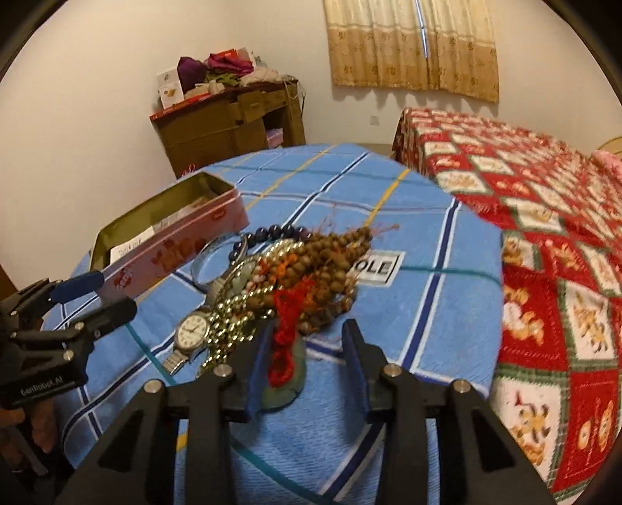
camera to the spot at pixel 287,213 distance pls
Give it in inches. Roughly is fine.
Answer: Roughly 10 in
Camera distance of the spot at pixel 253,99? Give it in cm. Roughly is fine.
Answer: Roughly 106 cm
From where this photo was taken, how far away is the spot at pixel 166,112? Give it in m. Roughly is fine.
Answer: Roughly 1.00 m
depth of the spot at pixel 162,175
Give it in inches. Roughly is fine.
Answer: Roughly 49 in
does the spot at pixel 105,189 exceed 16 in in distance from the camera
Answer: Yes
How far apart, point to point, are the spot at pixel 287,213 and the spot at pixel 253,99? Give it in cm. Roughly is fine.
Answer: Roughly 120 cm
